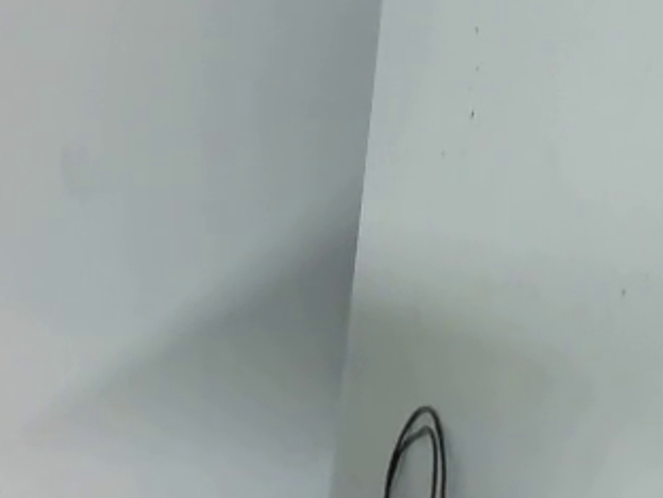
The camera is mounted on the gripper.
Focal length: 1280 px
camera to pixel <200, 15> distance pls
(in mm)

1293 mm

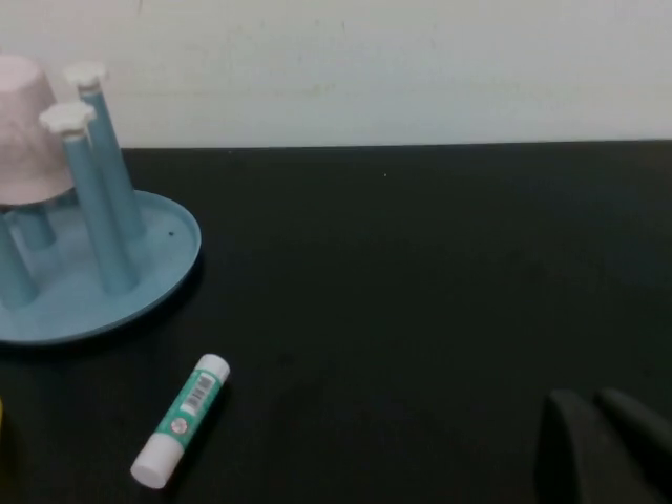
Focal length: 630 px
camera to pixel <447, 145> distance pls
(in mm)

528 mm

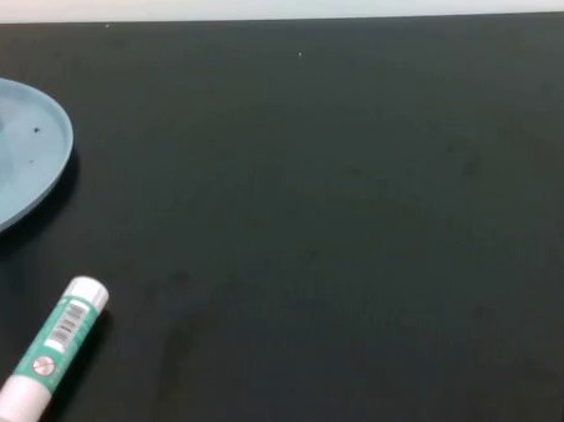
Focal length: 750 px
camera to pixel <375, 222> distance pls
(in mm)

360 mm

